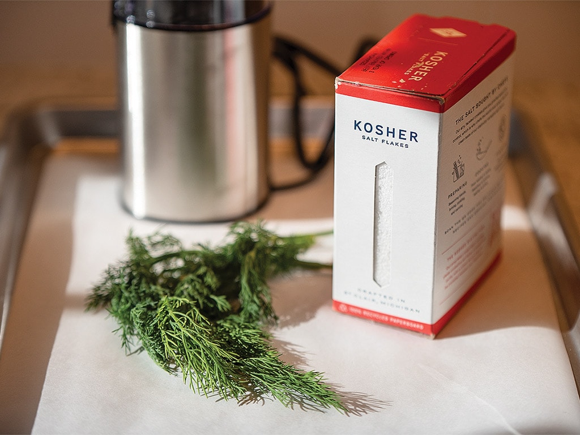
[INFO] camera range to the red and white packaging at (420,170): 24.4 inches
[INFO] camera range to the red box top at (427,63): 24.7 inches
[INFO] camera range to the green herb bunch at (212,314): 26.5 inches
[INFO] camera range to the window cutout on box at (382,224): 25.6 inches
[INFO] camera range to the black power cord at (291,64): 33.9 inches
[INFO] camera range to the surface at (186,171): 29.9 inches
